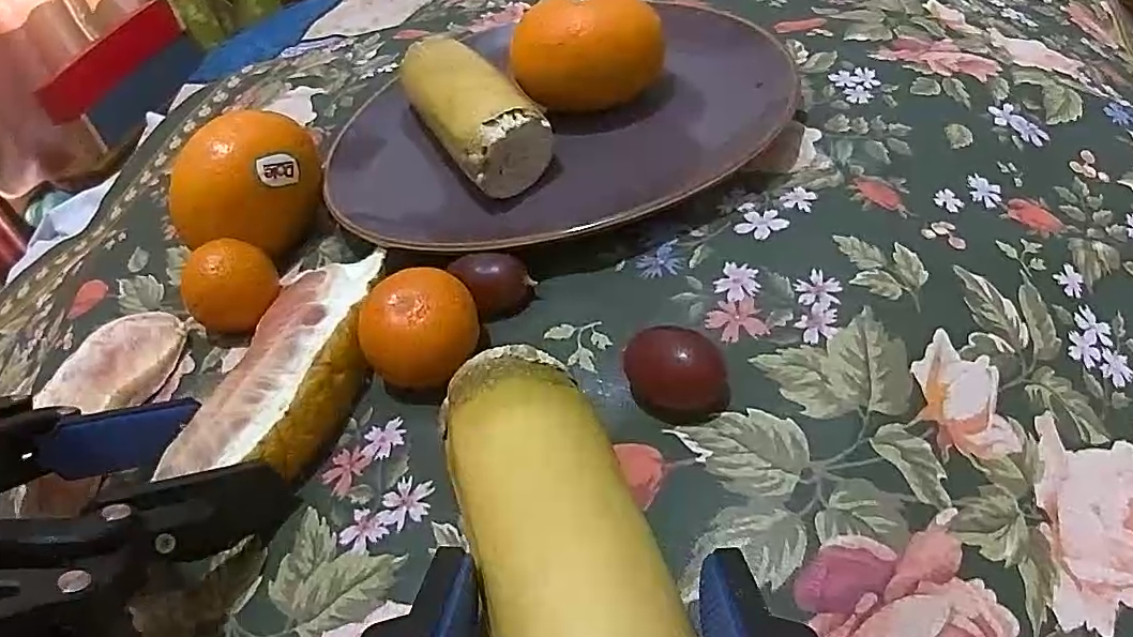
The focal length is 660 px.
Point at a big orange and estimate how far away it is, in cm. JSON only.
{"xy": [420, 330], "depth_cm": 17.0}
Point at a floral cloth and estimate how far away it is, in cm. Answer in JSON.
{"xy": [1039, 440], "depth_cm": 14.6}
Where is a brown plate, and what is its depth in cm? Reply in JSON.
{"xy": [723, 97], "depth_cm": 24.1}
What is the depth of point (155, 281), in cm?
25.1
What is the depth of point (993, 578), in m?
0.127
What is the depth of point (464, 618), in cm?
10.4
